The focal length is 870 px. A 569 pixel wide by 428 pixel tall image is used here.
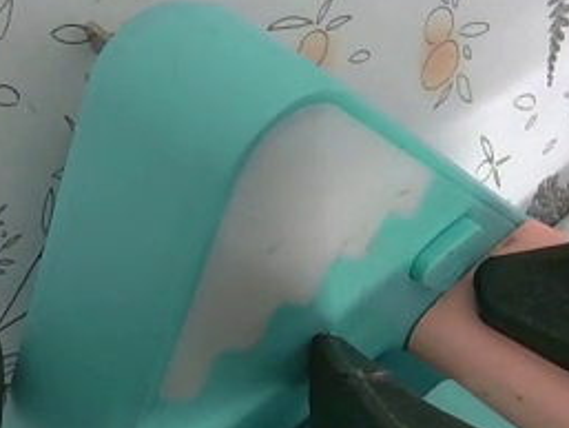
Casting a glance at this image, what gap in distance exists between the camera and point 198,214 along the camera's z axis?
0.111 m

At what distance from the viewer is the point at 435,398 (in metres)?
0.163

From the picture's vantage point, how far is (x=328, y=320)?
0.146 metres

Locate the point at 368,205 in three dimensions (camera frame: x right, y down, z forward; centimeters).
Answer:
(1.2, -0.1, 13.6)

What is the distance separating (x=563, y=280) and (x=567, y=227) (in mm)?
116

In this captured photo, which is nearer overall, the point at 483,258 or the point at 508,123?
the point at 483,258

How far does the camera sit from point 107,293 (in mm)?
122

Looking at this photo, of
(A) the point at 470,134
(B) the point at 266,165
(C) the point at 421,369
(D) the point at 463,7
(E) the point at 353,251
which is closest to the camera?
(B) the point at 266,165

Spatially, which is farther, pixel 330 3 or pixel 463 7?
pixel 463 7

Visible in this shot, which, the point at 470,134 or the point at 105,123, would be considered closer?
the point at 105,123

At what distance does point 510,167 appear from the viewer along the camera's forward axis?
252 mm

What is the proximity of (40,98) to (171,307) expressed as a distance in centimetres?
4.9

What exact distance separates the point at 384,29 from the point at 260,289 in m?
0.089

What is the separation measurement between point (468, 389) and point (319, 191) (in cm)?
6.5

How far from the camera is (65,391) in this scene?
0.131 metres

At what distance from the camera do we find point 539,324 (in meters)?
0.162

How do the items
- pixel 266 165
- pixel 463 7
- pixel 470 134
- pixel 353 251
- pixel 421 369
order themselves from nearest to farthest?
pixel 266 165 → pixel 353 251 → pixel 421 369 → pixel 463 7 → pixel 470 134

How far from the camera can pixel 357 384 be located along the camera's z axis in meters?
0.116

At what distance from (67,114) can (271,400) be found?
60mm

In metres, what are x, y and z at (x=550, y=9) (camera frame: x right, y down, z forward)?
(0.067, -0.052, 0.236)

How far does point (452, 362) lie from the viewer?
0.559 feet

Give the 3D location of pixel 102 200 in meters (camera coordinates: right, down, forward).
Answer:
(-0.026, -0.002, 0.120)
